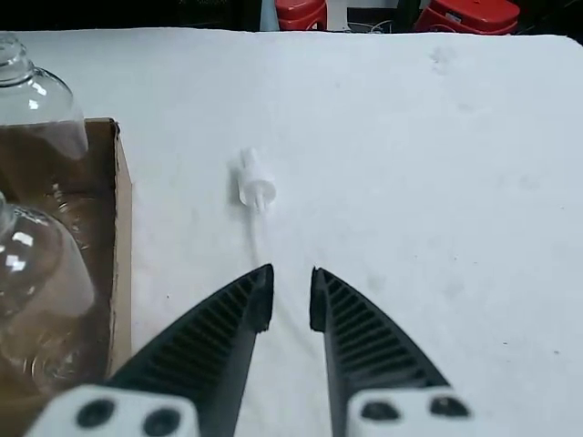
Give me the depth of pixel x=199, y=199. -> Approx. 280 millimetres
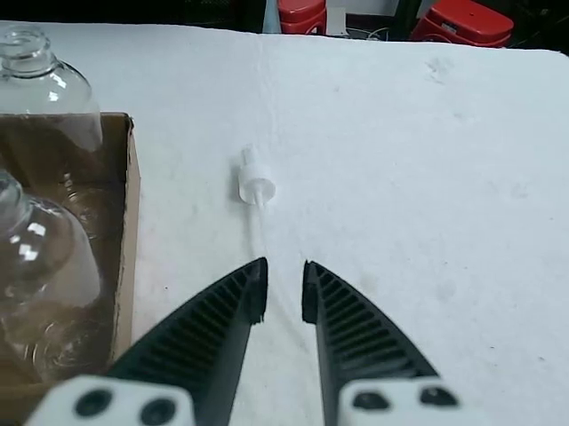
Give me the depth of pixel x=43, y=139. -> Approx. 232 millimetres
